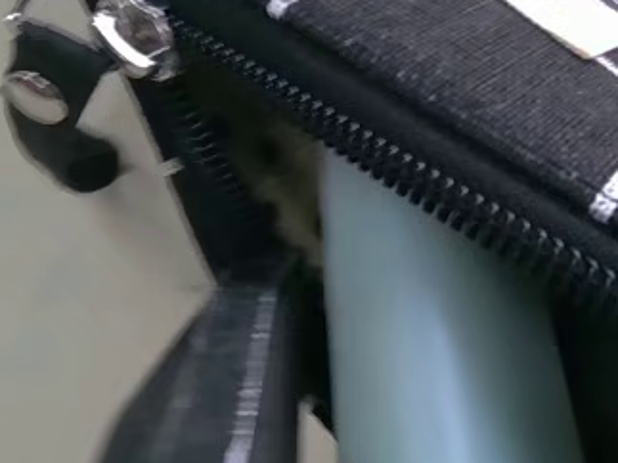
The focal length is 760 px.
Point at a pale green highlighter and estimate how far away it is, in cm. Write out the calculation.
Pixel: (441, 404)
Edge pixels: (334, 408), (567, 393)
Span in pixels = √((567 − 334)² + (408 − 393)²) = 233 px
Real span ≈ 2.3 cm
Depth = focal length × real span / span in pixels = 760 × 2.3 / 233 = 7.5 cm
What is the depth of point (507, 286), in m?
0.078
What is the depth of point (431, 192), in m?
0.068
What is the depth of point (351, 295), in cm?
8.0
